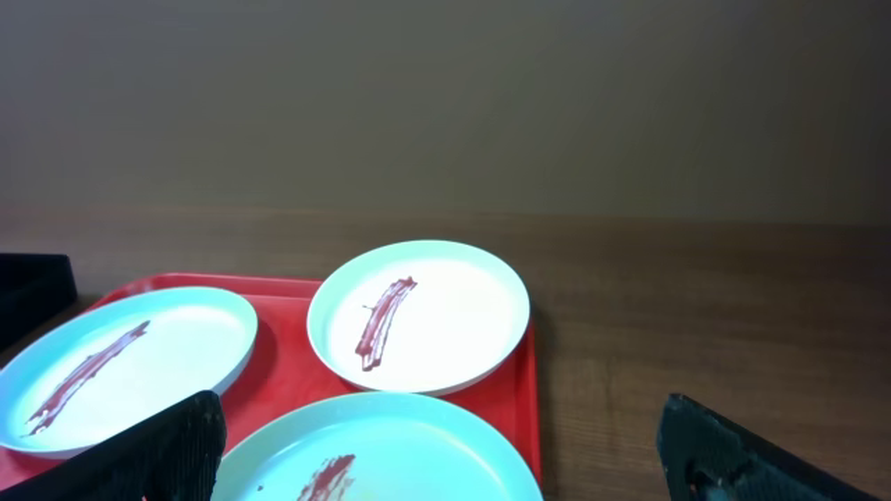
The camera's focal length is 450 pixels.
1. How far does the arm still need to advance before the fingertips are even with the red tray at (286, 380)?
19.9 cm.
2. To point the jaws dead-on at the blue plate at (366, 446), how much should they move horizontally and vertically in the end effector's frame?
Left by 4.7 cm, then down by 15.7 cm.
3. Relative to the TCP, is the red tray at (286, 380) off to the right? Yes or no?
No.
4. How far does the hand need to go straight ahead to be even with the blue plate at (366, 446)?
13.2 cm.
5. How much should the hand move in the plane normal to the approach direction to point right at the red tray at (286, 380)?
Left by 12.0 cm, then down by 16.3 cm.
